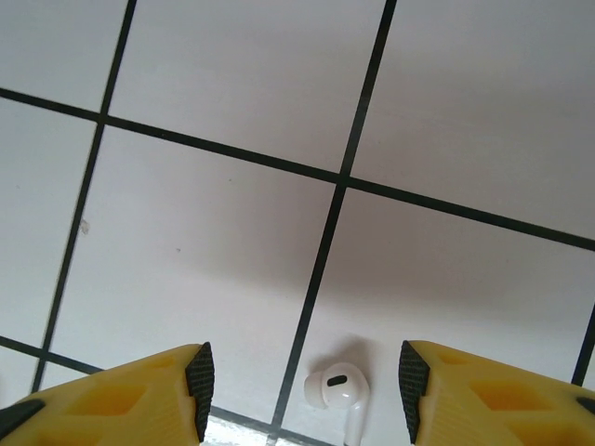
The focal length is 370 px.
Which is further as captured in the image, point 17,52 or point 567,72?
point 17,52

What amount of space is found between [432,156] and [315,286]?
0.065 meters

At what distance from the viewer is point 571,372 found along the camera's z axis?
0.429ft

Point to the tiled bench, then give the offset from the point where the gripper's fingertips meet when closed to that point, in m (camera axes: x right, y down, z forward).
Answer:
(233, 233), offset (-0.027, -0.032, 0.049)

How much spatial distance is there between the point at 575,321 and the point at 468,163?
68mm

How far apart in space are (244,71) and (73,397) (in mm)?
120

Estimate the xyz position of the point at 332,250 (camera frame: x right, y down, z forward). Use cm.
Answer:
(1.3, 0.9, 13.9)

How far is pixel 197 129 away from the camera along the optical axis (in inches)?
5.64

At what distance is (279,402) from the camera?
14.1 cm

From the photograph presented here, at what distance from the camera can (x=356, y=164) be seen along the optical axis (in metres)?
0.138

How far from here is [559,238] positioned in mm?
131

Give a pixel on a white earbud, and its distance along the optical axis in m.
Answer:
(335,386), 0.131 m

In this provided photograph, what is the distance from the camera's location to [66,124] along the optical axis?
149 millimetres

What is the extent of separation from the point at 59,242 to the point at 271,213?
0.291ft

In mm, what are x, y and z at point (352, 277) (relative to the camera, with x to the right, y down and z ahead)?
(21, 19, 138)

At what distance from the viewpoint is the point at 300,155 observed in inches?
5.49

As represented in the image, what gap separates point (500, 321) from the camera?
5.24 inches
